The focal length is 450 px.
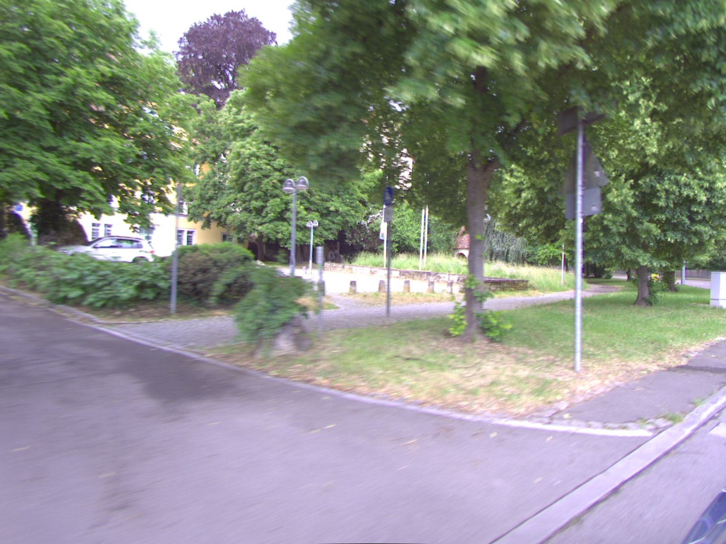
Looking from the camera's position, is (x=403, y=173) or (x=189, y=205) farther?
(x=189, y=205)

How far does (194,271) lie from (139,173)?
14.8 meters

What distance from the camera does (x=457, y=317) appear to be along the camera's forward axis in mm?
7566

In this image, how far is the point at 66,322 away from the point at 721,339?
12506 millimetres

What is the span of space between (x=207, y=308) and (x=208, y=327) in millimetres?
2296

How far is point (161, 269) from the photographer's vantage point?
1073 centimetres

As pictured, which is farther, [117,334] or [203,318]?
[203,318]

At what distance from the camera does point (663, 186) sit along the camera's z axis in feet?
37.5

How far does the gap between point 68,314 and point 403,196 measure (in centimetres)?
760

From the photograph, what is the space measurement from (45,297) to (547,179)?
37.8ft

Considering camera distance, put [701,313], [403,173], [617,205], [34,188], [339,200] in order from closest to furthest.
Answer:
1. [403,173]
2. [617,205]
3. [701,313]
4. [34,188]
5. [339,200]

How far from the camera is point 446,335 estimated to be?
770cm

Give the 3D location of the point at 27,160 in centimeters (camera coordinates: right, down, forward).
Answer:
(-1467, -469, 2005)

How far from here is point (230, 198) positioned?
38.7m

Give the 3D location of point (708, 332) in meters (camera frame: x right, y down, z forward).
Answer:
(6.99, 1.19, 8.93)

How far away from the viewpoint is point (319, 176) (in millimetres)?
6425

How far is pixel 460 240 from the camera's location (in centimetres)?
5355

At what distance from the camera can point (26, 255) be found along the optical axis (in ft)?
42.6

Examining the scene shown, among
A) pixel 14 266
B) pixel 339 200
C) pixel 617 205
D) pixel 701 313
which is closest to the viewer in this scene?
pixel 617 205

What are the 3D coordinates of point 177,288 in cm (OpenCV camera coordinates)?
(-449, 39, 1103)

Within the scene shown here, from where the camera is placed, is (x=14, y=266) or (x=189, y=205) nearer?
(x=14, y=266)

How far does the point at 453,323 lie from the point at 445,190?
401 cm

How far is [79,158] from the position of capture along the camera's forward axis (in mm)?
20059
